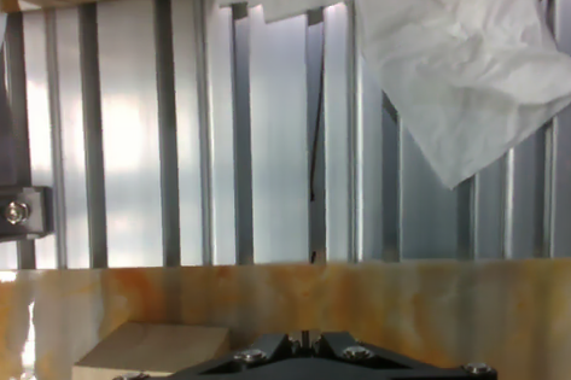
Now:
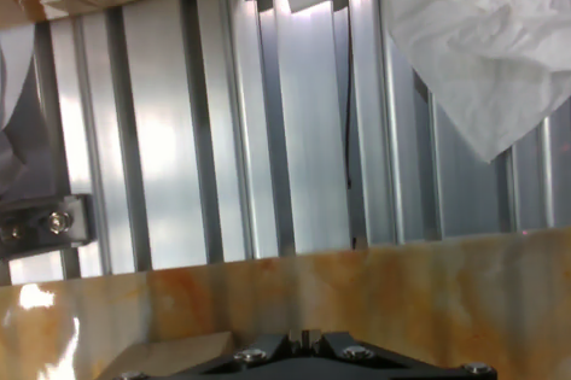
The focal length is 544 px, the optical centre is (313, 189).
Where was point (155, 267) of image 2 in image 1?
[110, 265]
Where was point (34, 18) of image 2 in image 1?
[7, 9]
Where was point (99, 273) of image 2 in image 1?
[54, 266]
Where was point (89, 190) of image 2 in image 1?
[50, 182]
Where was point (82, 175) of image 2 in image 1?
[44, 167]
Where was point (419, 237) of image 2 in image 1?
[377, 256]
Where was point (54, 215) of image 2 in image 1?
[12, 205]
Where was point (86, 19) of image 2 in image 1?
[59, 13]
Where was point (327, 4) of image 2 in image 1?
[302, 18]
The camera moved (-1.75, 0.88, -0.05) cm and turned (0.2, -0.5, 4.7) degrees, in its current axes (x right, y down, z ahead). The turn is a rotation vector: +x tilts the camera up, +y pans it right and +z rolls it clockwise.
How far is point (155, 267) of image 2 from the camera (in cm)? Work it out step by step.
Same point in image 1: (110, 265)
Lens distortion: small
Without the rotation = (110, 265) rotated by (-0.2, 0.5, -4.7) degrees = (122, 283)
Parallax in x = 122 - 155 = -33 px
Pixels from centre = 122 - 313 = -191 px
Depth = (focal length * move right - pixels from centre * move ahead) / parallax = (544 * (-1.75) - (-191) * (-0.05)) / (-33) = (-952 - 9.55) / (-33) = -961.55 / (-33) = 29.1 cm
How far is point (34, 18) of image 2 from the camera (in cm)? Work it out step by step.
Same point in image 1: (7, 9)
Lens distortion: small
Without the rotation = (7, 9) rotated by (-0.2, 0.5, -4.7) degrees = (0, 37)
Parallax in x = 0 - 34 = -34 px
Pixels from centre = 0 - 313 = -313 px
Depth = (focal length * move right - pixels from centre * move ahead) / parallax = (544 * (-1.75) - (-313) * (-0.05)) / (-34) = (-952 - 15.65) / (-34) = -967.65 / (-34) = 28.5 cm
